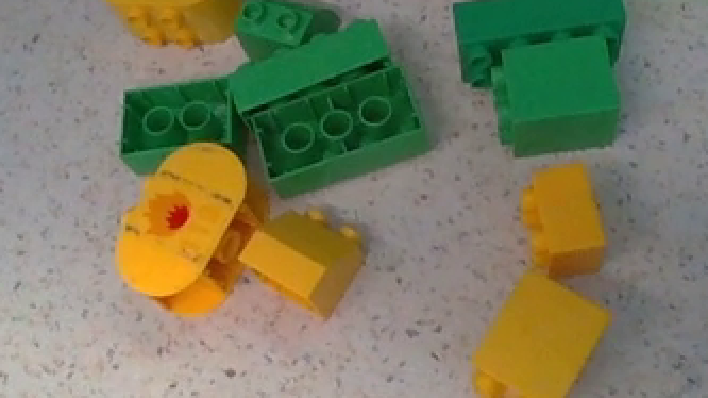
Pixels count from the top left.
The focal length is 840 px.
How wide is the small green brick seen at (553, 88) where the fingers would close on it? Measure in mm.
Around 44 millimetres, I'd say.
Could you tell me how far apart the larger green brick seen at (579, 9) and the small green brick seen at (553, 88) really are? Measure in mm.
My estimate is 35 millimetres.
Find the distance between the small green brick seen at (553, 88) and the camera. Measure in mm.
The small green brick seen at (553, 88) sits about 304 millimetres away.
